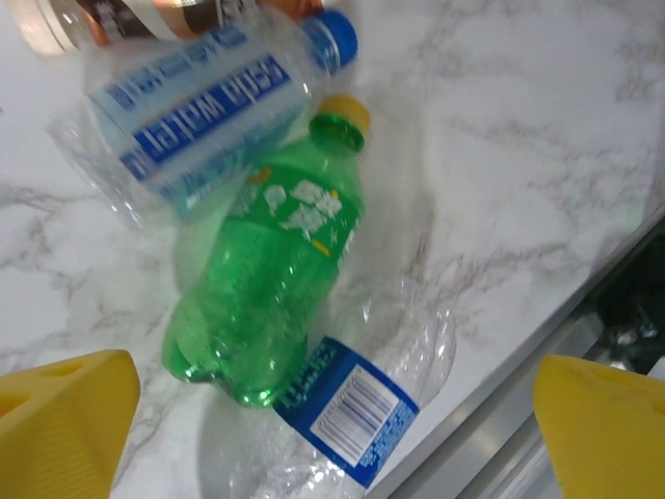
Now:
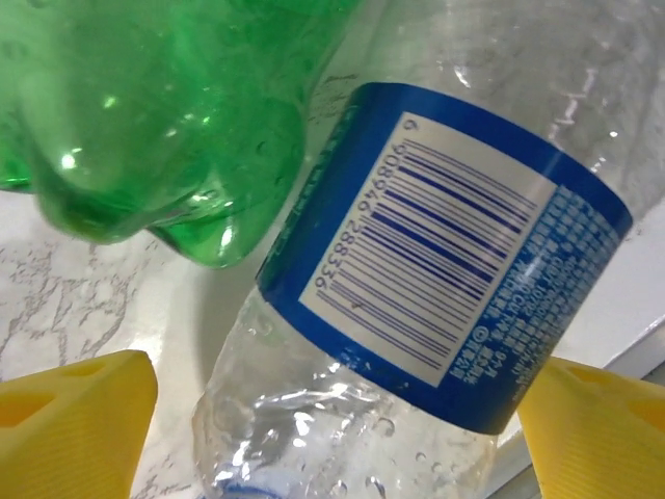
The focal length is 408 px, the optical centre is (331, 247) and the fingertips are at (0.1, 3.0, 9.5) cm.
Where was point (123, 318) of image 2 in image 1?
[157, 429]
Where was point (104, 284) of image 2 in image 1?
[148, 407]
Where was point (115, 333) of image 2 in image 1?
[151, 438]
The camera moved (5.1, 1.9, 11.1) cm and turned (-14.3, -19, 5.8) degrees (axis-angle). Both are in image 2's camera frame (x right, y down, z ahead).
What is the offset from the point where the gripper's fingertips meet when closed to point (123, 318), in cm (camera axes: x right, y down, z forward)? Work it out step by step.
In image 1: (157, 429)
Lens distortion: small
With the camera's turn undone = (157, 429) rotated by (14.3, 19, -5.8) degrees = (320, 316)
Disparity in x = 320 - 123 = 197 px
Pixels from centre = 320 - 331 = -11 px
Depth = (focal length * move right - pixels from centre * move ahead) / disparity = (408 * 5.1 - (-11) * 11.1) / 197 = (2080.8 - (-122.1)) / 197 = 2202.9 / 197 = 11.2 cm
Right of the camera = (x - centre x) * depth / focal length = (123 - 331) * 11.2 / 408 = -5.7 cm
Down from the camera = (y - centre y) * depth / focal length = (318 - 247) * 11.2 / 408 = 1.9 cm
From the fingertips = (right, down, depth) - fingertips = (-5.7, 1.9, 11.2) - (0.1, 3.0, 9.5) = (-5.8, -1.1, 1.7) cm
Between the fingers? no
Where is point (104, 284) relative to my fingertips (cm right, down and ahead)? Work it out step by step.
In image 1: (148, 407)
Lens distortion: small
With the camera's turn undone = (148, 407) rotated by (14.3, 19, -5.8) degrees = (310, 298)
Disparity in x = 310 - 104 = 206 px
Pixels from centre = 310 - 331 = -21 px
Depth = (focal length * move right - pixels from centre * move ahead) / disparity = (408 * 5.1 - (-21) * 11.1) / 206 = (2080.8 - (-233.1)) / 206 = 2313.9 / 206 = 11.2 cm
Right of the camera = (x - centre x) * depth / focal length = (104 - 331) * 11.2 / 408 = -6.2 cm
Down from the camera = (y - centre y) * depth / focal length = (284 - 247) * 11.2 / 408 = 1.0 cm
From the fingertips = (right, down, depth) - fingertips = (-6.2, 1.0, 11.2) - (0.1, 3.0, 9.5) = (-6.3, -2.0, 1.7) cm
Between the fingers? no
